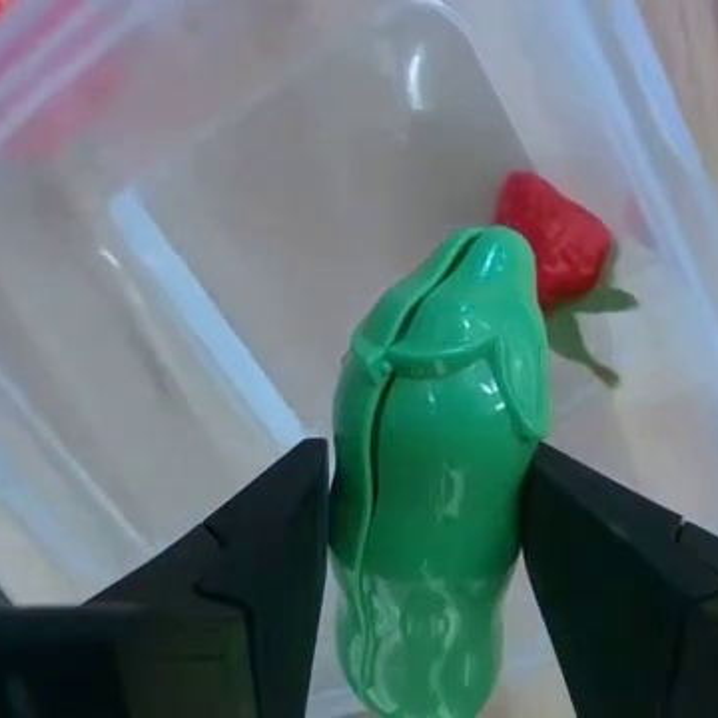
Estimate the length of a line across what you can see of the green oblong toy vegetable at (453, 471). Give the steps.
Actual size ≈ 2.7 cm
Edge pixels: (338, 467), (524, 475)
Size in the image = sqrt((524 - 338)^2 + (475 - 467)^2) = 186 px
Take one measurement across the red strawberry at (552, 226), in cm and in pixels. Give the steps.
Actual size ≈ 3.7 cm
Edge pixels: (522, 171), (588, 291)
Size in the image = sqrt((588 - 522)^2 + (291 - 171)^2) = 137 px
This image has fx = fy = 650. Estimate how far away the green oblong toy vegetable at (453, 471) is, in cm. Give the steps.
Depth = focal length * actual size / size in the image = 650 * 2.7 / 186 = 9.4 cm
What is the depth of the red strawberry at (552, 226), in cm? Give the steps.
Depth = focal length * actual size / size in the image = 650 * 3.7 / 137 = 17.6 cm
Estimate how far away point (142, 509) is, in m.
0.265
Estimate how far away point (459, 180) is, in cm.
18.7
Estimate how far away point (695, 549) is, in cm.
7.0
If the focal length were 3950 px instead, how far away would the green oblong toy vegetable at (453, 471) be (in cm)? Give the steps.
Depth = focal length * actual size / size in the image = 3950 * 2.7 / 186 = 57.3 cm
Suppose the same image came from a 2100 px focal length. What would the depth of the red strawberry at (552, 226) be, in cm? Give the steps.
Depth = focal length * actual size / size in the image = 2100 * 3.7 / 137 = 56.7 cm
